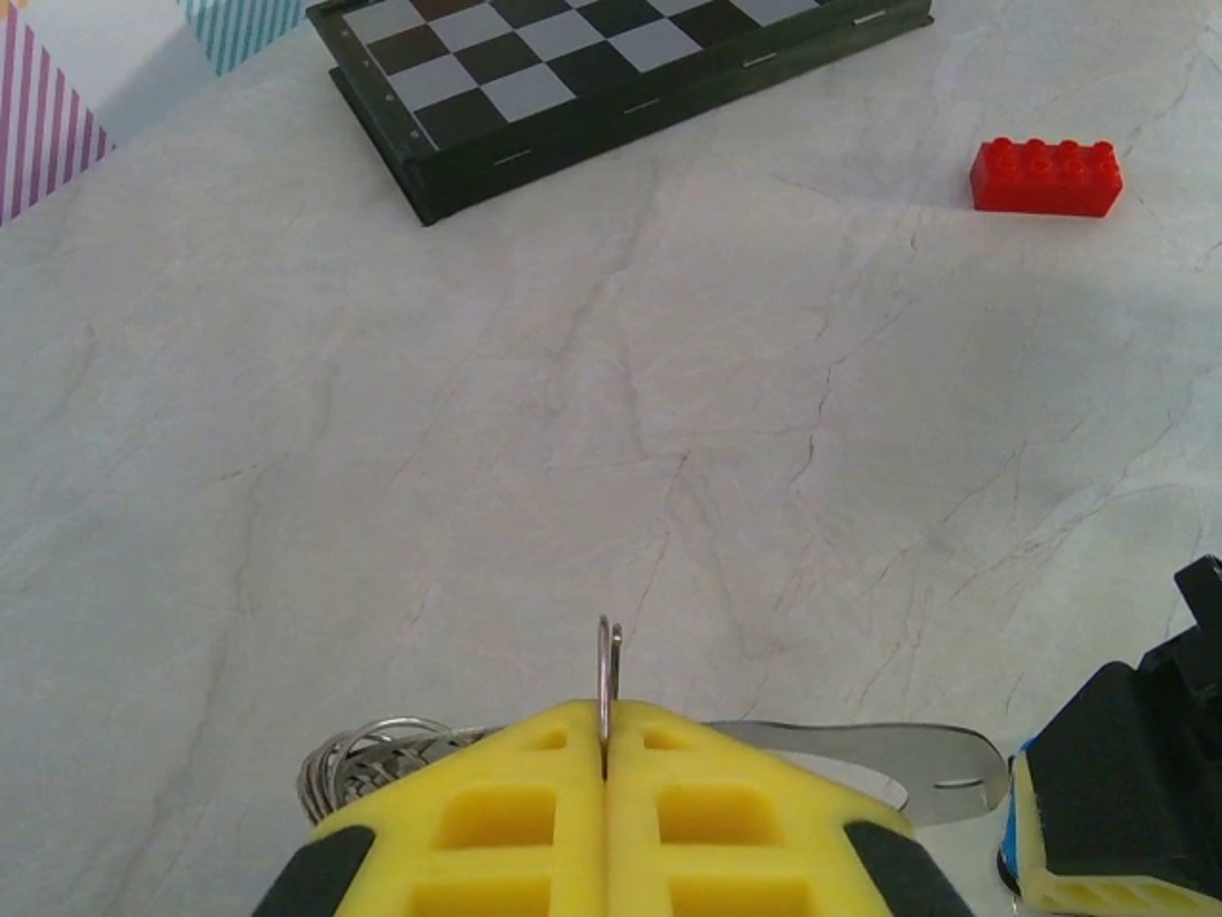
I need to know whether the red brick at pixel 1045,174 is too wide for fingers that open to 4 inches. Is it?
Nope.
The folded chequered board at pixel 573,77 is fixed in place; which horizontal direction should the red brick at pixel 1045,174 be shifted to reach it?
left
